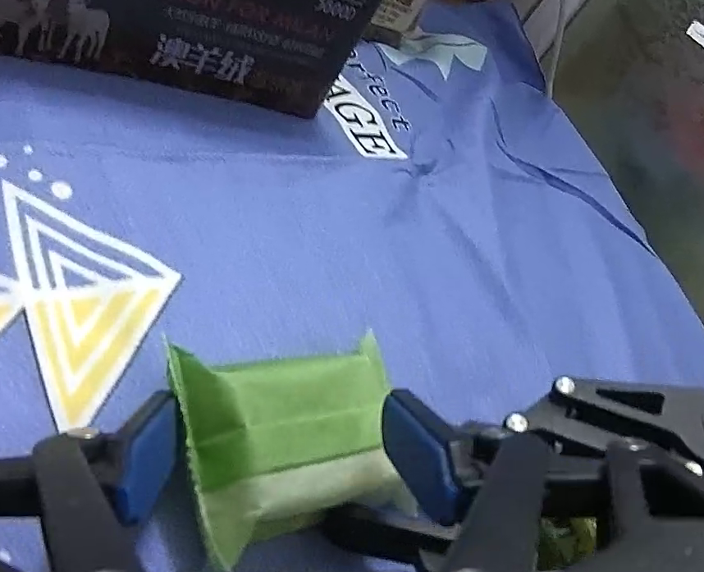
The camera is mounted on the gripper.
<question>Estimate how far from the lens the spot at pixel 65,11 is. Use cm.</question>
<answer>22.2</answer>
<question>Depth reading at the blue cloth at 359,223 (cm)?</question>
<answer>26.9</answer>
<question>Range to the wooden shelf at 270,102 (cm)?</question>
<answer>Not in view.</answer>
<question>Estimate the camera's range to the spot at pixel 493,293. Use cm.</question>
<answer>29.2</answer>
<question>Find a green snack packet. Give the pixel, then the depth in cm.</question>
<answer>290,437, 14.9 centimeters</answer>
